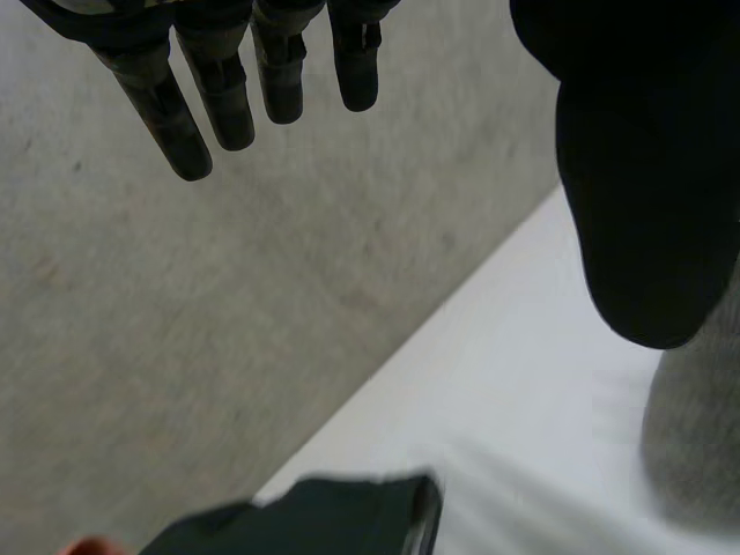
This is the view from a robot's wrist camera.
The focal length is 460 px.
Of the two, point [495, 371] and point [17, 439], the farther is point [17, 439].
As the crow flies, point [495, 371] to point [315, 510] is 0.214 m.
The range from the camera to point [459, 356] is 0.539 m.
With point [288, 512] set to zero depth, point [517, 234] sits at 0.387 m.
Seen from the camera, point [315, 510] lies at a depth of 0.376 m.
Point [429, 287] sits 0.739 m from the camera.
